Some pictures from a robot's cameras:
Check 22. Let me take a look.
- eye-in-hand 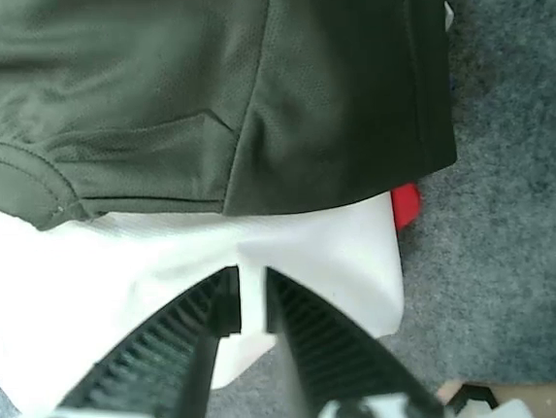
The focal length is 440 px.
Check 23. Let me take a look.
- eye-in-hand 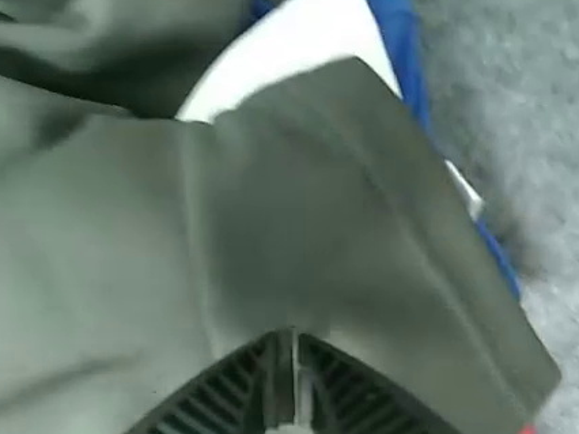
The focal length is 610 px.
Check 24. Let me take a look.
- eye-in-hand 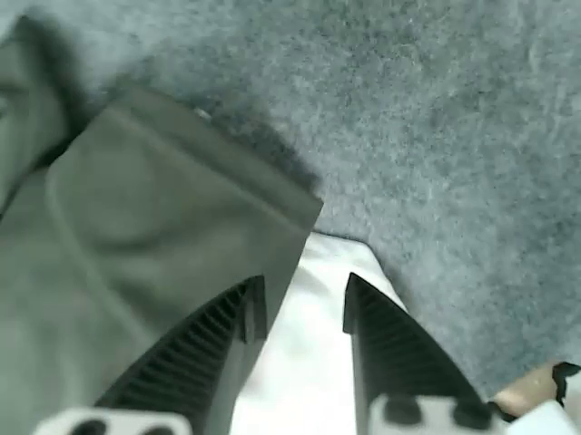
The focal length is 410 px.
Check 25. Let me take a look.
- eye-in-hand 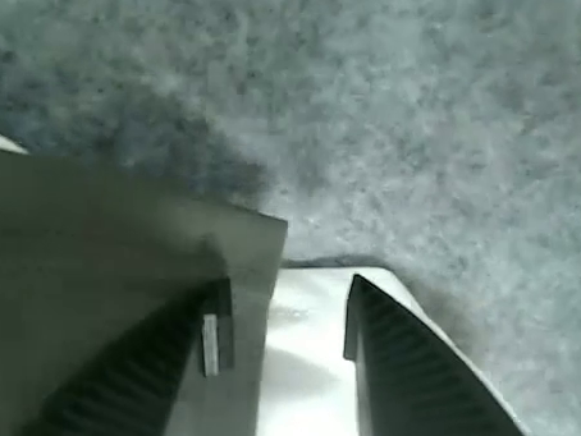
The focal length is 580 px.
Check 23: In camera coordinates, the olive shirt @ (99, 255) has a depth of 0.13m.
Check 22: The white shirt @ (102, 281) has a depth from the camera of 0.16m.
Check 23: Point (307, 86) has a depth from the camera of 0.14m.
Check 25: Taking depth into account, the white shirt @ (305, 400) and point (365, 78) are 0.09m apart.
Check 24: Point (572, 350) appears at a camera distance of 0.23m.
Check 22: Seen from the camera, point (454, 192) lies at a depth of 0.22m.
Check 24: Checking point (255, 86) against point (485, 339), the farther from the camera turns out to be point (485, 339).
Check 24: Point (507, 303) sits 0.22m from the camera.
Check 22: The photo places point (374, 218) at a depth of 0.18m.
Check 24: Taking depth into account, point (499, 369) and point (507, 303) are 0.04m apart.
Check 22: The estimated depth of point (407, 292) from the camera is 0.24m.
